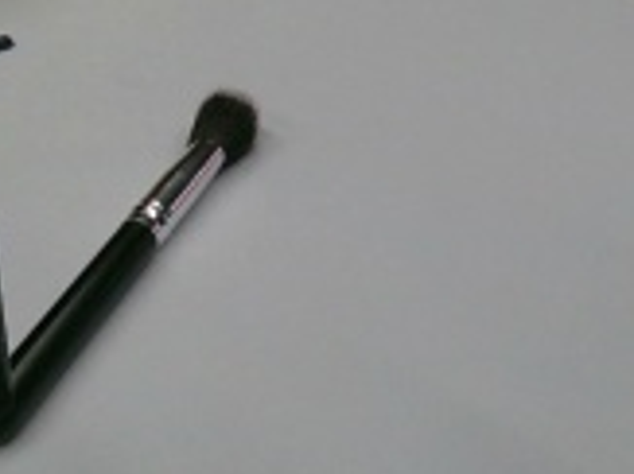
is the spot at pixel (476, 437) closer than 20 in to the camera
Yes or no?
Yes.

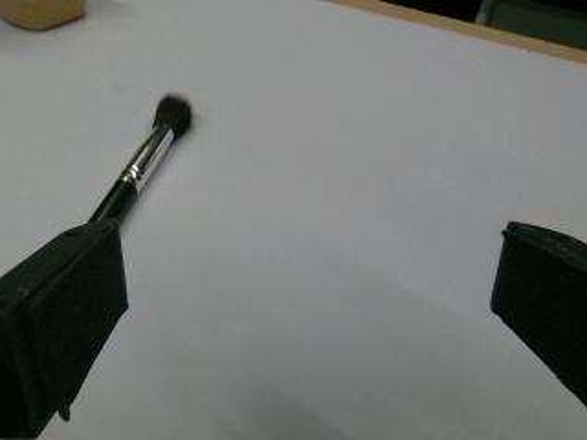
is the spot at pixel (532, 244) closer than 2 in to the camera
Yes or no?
No.

